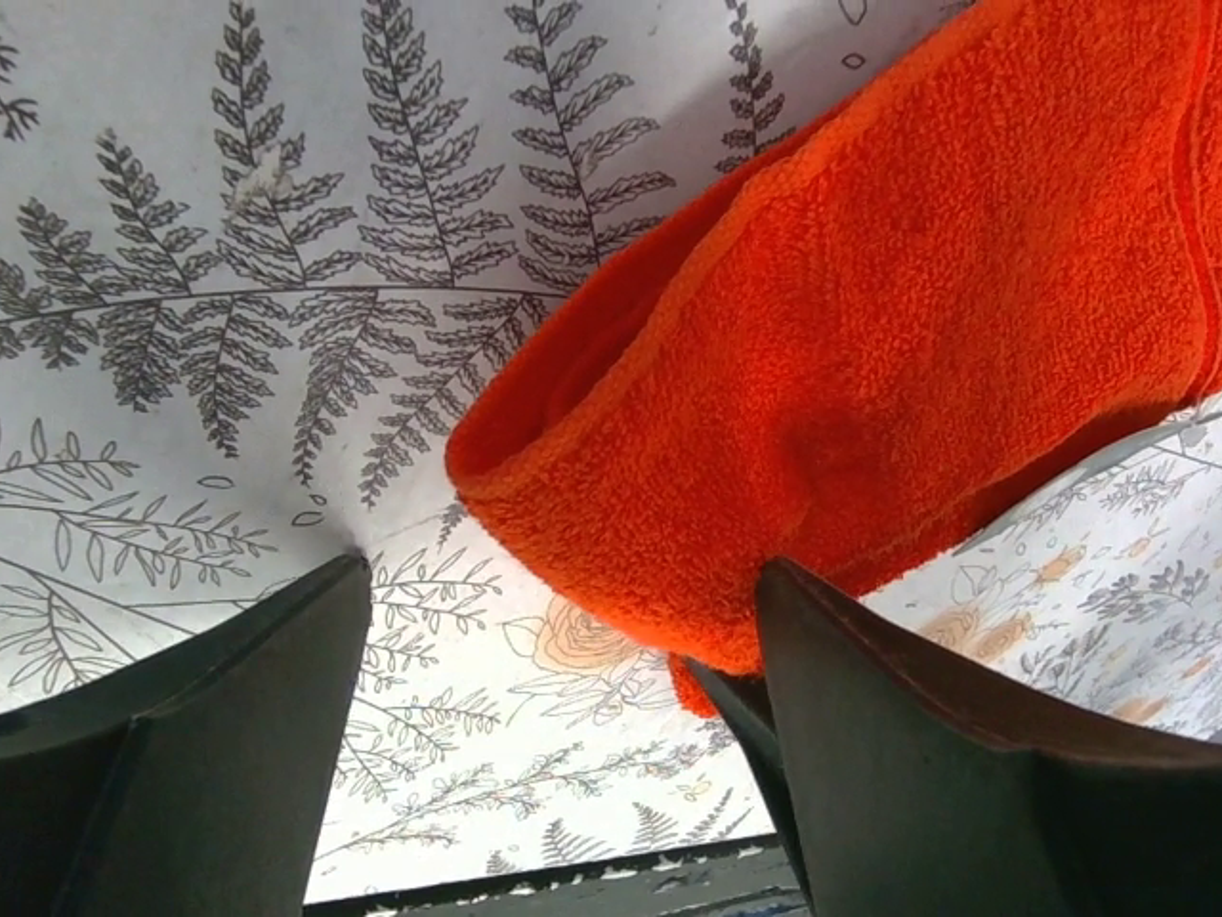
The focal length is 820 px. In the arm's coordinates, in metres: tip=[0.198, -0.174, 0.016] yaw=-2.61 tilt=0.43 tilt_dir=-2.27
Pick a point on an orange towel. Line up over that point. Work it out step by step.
Orange towel: at (1062, 230)
Spot straight below the gripper: (528, 516)
Gap right in the image: about 0.099 m
Gap up in the image: about 0.048 m
Image right, in the arm's axes = (cos(yaw), sin(yaw)) = (cos(-2.61), sin(-2.61)) = (-0.862, -0.507)
Image up, in the arm's axes = (-sin(yaw), cos(yaw)) = (0.507, -0.862)
Move = gap right * image right + gap up * image up = 0.099 * (-0.862, -0.507) + 0.048 * (0.507, -0.862) = (-0.061, -0.092) m
Goal = tip + move = (0.198, -0.174) + (-0.061, -0.092) = (0.137, -0.266) m
Length of the move = sqrt((-0.061)^2 + (-0.092)^2) = 0.110 m
Lined up before moving (within 0.02 m)? 0.110 >= 0.02, so no
